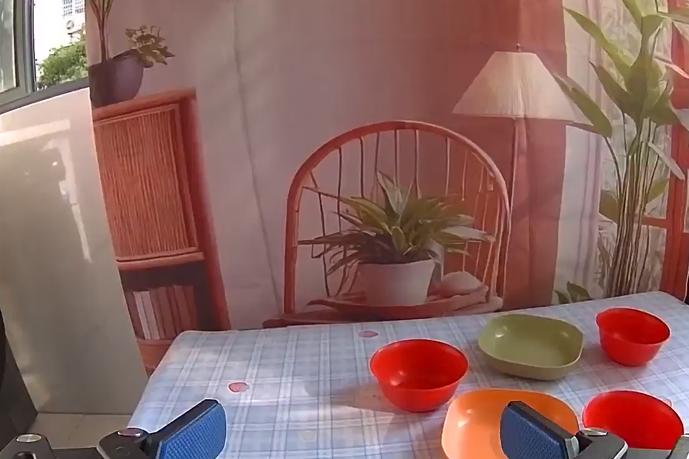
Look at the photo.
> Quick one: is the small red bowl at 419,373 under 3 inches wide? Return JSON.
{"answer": false}
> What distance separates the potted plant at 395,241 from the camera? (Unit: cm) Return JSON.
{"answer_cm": 78.4}
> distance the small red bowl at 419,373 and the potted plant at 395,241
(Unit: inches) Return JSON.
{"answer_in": 11.3}
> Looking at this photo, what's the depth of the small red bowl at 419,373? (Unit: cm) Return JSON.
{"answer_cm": 56.6}
